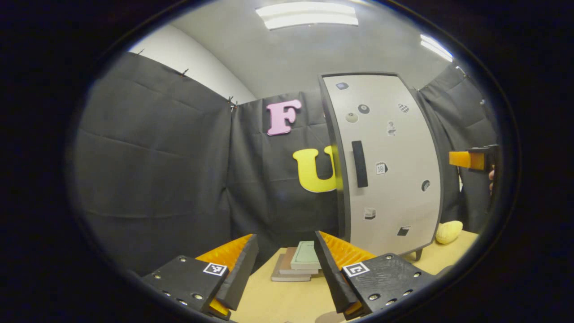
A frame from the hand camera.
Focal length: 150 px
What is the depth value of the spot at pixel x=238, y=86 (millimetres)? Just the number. 2179
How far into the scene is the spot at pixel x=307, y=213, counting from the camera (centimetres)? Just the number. 85.1
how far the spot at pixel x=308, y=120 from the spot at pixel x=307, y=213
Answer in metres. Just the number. 0.758
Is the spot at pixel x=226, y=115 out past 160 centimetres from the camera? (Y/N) N
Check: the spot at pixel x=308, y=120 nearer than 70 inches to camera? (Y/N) Y
